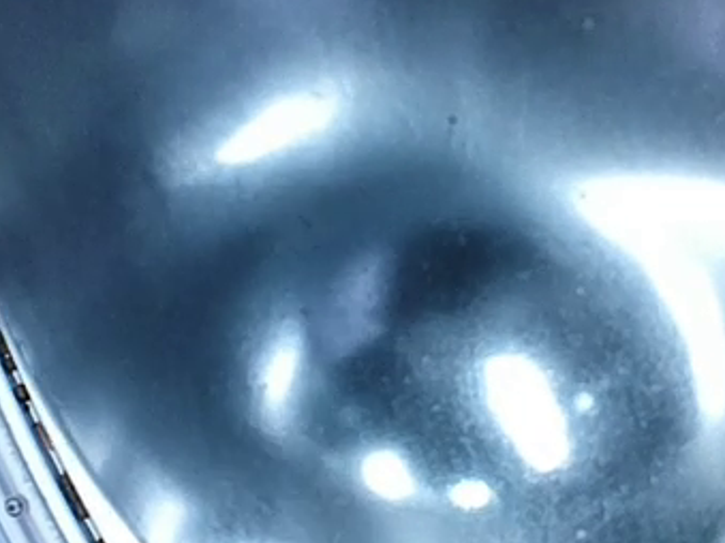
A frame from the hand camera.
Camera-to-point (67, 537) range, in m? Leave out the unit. 0.336
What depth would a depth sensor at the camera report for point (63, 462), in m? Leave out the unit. 0.344
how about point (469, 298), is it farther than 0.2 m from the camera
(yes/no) No.
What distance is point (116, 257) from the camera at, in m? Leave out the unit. 0.086
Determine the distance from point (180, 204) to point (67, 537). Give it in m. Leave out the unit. 0.317
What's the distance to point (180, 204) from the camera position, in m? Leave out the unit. 0.086
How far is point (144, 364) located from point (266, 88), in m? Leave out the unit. 0.035
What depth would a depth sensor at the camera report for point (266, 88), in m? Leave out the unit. 0.082
